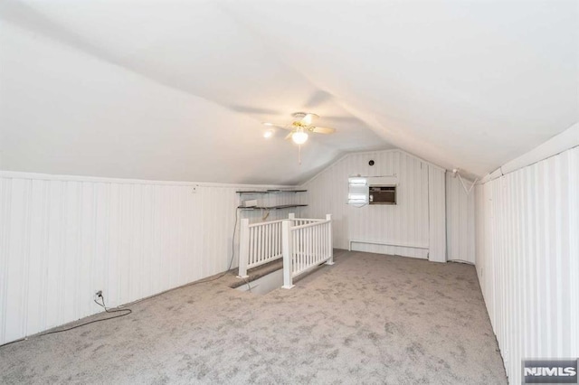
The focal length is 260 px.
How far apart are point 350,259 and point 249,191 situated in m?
2.62

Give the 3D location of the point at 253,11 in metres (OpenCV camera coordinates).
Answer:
(-0.20, -1.03, 1.49)

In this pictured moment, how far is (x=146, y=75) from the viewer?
228cm

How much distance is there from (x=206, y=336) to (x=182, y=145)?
225cm

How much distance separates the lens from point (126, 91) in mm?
2342

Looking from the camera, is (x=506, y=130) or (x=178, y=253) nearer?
(x=506, y=130)

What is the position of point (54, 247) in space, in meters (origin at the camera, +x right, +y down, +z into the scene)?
(-2.50, 0.58, 2.78)

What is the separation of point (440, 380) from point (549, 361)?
3.45 feet

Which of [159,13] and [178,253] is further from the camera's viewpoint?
[178,253]

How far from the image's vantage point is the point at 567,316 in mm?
1031

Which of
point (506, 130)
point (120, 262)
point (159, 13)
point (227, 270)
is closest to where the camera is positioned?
point (506, 130)

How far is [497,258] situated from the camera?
2.43 m

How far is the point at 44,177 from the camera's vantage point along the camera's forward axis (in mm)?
2705

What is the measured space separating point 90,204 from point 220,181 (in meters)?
2.00

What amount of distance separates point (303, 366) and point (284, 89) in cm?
264

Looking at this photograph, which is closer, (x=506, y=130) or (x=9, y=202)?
(x=506, y=130)

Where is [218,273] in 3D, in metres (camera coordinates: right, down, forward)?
(-1.27, 1.44, 4.66)

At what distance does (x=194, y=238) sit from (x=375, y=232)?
4121 millimetres

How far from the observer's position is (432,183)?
220 inches

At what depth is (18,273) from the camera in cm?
254

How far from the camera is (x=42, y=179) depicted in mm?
2699

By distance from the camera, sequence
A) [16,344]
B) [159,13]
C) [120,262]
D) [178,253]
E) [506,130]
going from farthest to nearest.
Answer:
[178,253] → [120,262] → [16,344] → [159,13] → [506,130]

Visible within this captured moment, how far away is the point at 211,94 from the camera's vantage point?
276 centimetres
